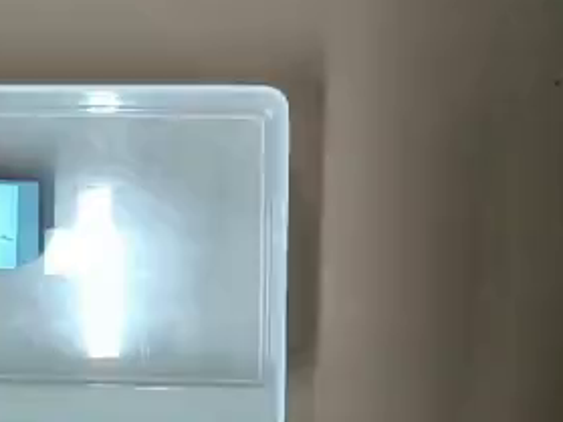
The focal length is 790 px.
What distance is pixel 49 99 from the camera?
22.08 inches

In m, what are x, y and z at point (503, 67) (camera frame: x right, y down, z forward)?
(0.168, -0.108, 0.604)

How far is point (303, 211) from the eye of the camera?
24.06 inches

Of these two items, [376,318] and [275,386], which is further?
[376,318]

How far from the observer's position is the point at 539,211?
614mm

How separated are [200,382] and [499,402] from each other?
24.1 centimetres

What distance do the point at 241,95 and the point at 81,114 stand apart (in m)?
0.143

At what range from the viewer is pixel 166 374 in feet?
2.024

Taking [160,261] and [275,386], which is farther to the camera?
[160,261]

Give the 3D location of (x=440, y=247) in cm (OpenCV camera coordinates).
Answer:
(12.4, 2.9, 61.5)

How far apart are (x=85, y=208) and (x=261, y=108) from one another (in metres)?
0.159

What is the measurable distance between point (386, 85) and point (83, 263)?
27.1 cm

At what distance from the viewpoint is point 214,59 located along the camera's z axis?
600 mm

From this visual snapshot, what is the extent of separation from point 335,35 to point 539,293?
25.7 centimetres

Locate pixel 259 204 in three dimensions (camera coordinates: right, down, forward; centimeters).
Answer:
(-1.7, -0.4, 61.1)

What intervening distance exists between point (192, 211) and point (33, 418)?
19.4 cm

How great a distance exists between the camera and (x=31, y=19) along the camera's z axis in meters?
0.596

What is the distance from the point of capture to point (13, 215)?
1.797ft

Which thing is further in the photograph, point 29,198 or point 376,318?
point 376,318

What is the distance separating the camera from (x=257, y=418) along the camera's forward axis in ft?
1.839

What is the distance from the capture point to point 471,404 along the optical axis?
0.626 meters
